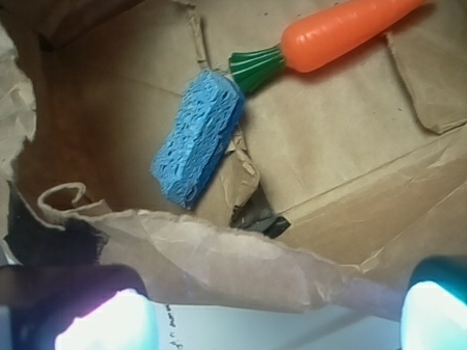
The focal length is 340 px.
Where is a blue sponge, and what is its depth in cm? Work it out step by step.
Position in the image: (185, 163)
Endpoints: (168, 198), (225, 78)
Span in the image = sqrt((225 - 168)^2 + (198 - 78)^2) = 133 px
Real span: about 6.9 cm
Depth = focal length * real span / span in the image = 340 * 6.9 / 133 = 17.6 cm
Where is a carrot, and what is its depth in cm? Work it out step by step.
Position in the image: (328, 33)
Endpoints: (325, 9), (347, 52)
Span in the image = sqrt((347 - 325)^2 + (52 - 9)^2) = 48 px
Real span: about 2.6 cm
Depth = focal length * real span / span in the image = 340 * 2.6 / 48 = 18.4 cm
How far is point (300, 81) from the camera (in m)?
0.203
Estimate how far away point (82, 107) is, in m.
0.205
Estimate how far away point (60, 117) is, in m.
0.200
